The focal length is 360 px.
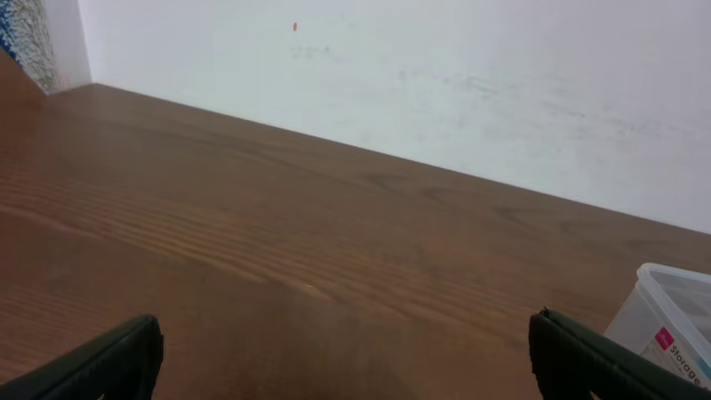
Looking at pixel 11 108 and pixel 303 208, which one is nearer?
pixel 303 208

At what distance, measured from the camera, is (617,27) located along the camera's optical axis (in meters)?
0.467

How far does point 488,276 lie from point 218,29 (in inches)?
20.24

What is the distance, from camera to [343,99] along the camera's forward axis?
56.1cm

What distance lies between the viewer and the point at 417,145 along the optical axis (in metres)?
0.582

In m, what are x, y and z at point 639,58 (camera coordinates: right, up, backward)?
(0.380, 0.192, -0.482)

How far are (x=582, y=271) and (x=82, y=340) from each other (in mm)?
506

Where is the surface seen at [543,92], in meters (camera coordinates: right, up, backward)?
(0.268, 0.156, -0.517)

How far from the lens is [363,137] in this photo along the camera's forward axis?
0.587m

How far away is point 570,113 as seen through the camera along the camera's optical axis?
1.732 ft

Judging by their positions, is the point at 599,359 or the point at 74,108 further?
the point at 74,108

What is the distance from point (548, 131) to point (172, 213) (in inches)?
20.68

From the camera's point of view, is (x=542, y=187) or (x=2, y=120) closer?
(x=2, y=120)

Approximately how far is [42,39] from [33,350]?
0.527 m

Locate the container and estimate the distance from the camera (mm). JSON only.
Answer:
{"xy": [678, 317], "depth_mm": 243}

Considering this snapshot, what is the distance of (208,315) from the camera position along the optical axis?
0.283m

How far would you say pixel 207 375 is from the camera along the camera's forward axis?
24.3 centimetres

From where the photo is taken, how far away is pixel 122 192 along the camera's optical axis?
389 mm
